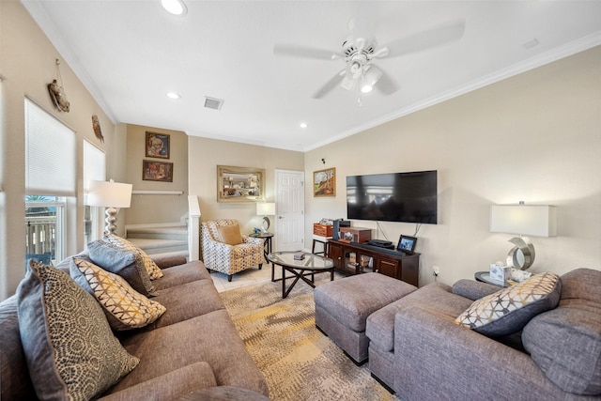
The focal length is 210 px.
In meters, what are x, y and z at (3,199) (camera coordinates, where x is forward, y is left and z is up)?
(1.23, 1.76, 0.01)

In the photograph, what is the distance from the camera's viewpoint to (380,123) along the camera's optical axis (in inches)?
133

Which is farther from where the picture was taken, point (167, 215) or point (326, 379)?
point (167, 215)

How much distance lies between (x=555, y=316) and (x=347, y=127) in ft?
11.2

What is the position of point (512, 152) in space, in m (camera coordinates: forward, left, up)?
(2.12, -2.16, 0.49)

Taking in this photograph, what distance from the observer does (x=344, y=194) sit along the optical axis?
4094mm

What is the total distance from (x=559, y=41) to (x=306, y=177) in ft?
13.3

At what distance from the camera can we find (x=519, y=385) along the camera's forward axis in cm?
84

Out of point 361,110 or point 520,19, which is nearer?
point 520,19

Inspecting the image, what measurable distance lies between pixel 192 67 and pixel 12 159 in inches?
59.1

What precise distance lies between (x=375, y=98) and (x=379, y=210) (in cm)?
156

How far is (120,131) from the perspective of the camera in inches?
144

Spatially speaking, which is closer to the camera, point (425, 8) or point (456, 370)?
point (456, 370)

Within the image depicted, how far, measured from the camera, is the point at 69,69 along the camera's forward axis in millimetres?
1955

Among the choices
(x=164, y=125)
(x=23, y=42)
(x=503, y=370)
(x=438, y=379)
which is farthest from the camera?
(x=164, y=125)

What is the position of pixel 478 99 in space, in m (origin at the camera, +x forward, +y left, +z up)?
(2.33, -2.00, 1.14)

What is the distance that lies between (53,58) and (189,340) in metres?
2.44

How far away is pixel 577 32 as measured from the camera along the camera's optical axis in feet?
5.41

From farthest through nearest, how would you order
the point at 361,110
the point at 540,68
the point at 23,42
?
the point at 361,110 → the point at 540,68 → the point at 23,42

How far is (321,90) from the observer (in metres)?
2.12

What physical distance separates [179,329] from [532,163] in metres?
3.26

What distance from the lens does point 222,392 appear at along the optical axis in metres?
0.75

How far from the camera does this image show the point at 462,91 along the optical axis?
243 centimetres
